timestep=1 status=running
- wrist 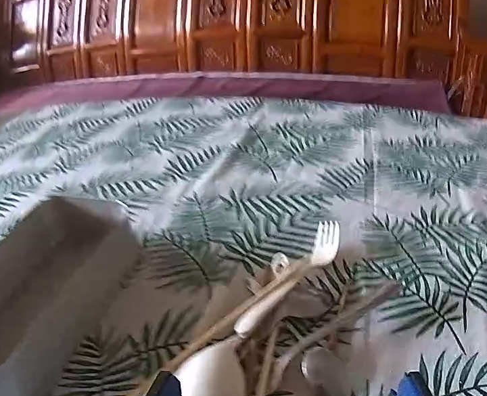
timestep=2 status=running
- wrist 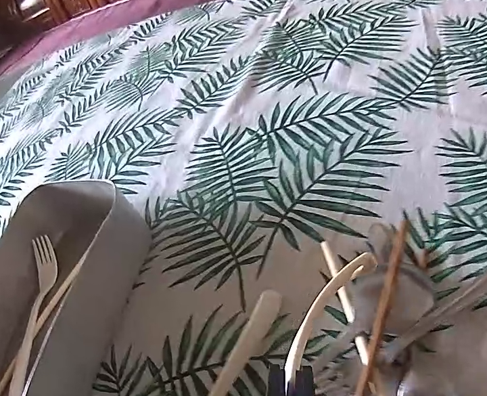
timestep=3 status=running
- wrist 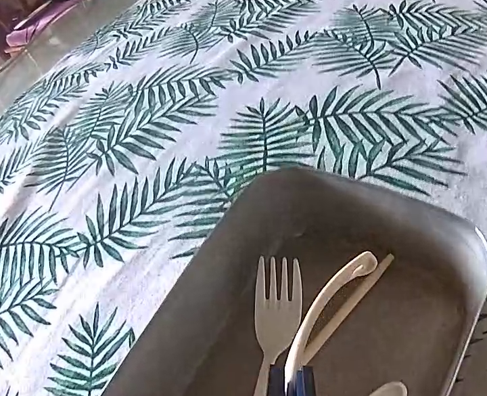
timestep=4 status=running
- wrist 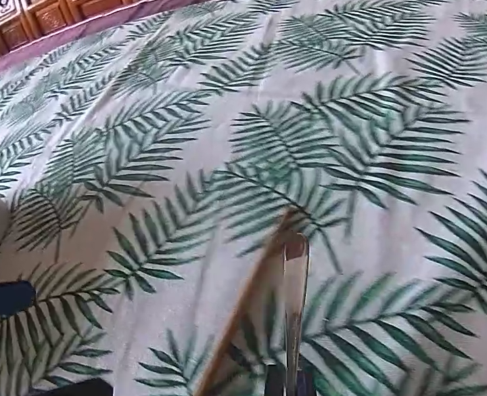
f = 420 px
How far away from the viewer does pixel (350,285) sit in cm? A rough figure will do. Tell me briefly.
Around 21 cm.
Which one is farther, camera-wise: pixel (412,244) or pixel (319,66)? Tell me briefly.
Pixel (319,66) is the more distant one.
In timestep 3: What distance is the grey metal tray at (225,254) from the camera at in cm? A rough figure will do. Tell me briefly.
20 cm.
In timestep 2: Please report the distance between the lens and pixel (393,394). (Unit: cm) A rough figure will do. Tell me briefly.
Its depth is about 18 cm.
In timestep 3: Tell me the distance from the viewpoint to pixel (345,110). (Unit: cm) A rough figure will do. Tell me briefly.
That's 32 cm.
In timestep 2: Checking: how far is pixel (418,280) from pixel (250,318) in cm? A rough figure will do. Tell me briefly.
Around 10 cm, point to point.
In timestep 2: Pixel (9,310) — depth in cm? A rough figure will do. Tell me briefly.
31 cm from the camera.
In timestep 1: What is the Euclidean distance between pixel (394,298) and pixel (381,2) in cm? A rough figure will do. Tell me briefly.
My estimate is 116 cm.
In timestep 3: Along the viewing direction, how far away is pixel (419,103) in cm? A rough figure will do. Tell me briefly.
About 30 cm.
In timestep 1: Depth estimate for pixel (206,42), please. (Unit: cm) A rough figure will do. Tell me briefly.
Pixel (206,42) sits about 141 cm away.
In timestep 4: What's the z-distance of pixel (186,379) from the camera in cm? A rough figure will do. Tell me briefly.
That's 20 cm.
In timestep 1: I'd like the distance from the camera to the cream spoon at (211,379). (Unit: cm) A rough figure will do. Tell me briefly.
Somewhere near 24 cm.
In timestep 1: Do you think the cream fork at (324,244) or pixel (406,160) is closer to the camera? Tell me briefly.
That would be the cream fork at (324,244).
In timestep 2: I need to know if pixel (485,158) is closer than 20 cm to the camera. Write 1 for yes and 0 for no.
0
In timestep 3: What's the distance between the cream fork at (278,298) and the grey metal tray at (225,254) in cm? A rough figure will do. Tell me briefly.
Close to 4 cm.
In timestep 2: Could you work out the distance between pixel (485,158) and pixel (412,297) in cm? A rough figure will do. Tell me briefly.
roughly 13 cm
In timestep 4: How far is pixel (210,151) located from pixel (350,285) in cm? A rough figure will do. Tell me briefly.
Estimated: 16 cm.
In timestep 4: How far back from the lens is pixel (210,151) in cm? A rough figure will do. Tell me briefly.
Close to 32 cm.
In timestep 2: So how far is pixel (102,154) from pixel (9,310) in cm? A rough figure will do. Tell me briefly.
It comes to 19 cm.
